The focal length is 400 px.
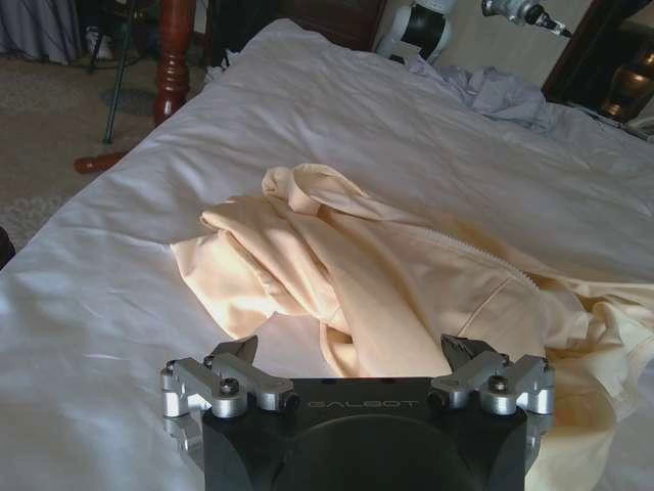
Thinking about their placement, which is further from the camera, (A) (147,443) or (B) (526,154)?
(B) (526,154)

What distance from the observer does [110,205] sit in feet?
1.297

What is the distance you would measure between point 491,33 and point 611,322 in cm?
350.3

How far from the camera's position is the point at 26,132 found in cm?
156.6

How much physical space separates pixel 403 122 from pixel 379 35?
100.57 inches

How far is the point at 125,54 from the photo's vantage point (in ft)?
5.608

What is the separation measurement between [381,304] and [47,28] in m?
2.606

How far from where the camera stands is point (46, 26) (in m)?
2.061

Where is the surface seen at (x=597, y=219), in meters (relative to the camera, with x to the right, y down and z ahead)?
(0.535, -0.064, 0.798)

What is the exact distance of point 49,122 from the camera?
1.678 m

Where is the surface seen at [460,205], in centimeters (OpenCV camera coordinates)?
(21.6, -7.6, 66.4)

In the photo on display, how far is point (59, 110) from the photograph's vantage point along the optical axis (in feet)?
5.816

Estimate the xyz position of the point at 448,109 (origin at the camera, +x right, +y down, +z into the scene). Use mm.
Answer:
(348, -414, 1175)

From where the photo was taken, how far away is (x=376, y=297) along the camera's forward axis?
0.993ft

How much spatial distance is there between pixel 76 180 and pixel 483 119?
1.406 metres

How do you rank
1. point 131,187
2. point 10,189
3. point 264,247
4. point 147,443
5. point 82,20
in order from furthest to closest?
1. point 82,20
2. point 10,189
3. point 131,187
4. point 264,247
5. point 147,443

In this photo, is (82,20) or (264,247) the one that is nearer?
(264,247)

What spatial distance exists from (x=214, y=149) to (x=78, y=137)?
1447 mm

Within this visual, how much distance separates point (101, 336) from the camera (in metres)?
0.278

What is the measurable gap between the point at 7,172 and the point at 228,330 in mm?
1481

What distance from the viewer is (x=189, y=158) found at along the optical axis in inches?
19.82

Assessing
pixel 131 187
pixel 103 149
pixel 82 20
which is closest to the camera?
pixel 131 187
